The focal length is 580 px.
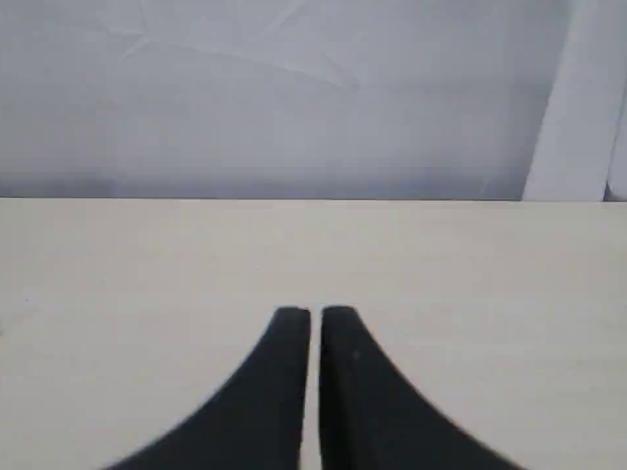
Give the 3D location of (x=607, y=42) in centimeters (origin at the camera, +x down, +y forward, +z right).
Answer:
(-20.4, 62.2, 31.1)

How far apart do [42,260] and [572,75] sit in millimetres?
585

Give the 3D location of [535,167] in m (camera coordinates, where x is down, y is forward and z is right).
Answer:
(-0.081, 0.703, 0.265)

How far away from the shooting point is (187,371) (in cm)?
41.8

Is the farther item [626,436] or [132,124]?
[132,124]

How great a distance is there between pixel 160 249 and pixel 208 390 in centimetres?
21.9

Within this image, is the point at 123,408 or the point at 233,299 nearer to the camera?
the point at 123,408

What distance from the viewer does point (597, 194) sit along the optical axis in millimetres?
701

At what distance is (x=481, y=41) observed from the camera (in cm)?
64.9

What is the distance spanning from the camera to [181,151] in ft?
2.314

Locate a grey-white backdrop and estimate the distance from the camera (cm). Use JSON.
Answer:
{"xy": [214, 97], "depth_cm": 67.6}

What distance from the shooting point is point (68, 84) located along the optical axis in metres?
0.668

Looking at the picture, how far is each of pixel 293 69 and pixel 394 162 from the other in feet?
0.544

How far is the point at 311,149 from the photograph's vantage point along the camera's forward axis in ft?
2.314

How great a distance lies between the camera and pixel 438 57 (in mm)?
657

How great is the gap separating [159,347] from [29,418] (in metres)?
0.098

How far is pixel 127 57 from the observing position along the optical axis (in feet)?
2.149
